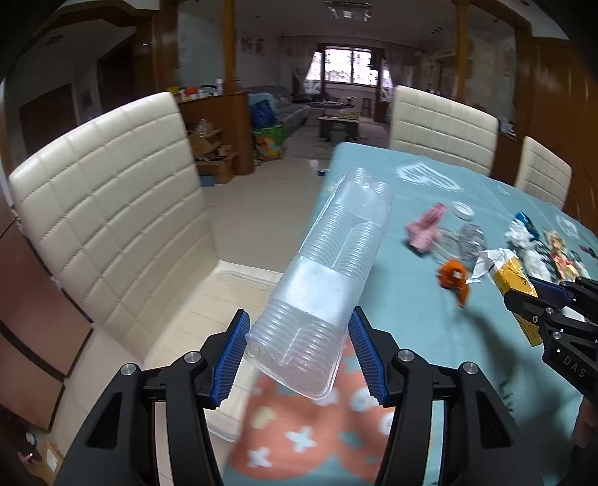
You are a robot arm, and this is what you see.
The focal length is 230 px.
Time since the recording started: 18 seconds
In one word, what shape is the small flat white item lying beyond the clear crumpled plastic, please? Round
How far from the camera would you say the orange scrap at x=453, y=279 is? 19.6 cm.
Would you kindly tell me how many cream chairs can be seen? Three cream chairs can be seen.
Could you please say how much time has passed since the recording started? 18 seconds
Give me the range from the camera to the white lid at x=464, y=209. 31.2 cm.
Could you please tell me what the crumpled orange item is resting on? The crumpled orange item is resting on the table with the blue-green cover.
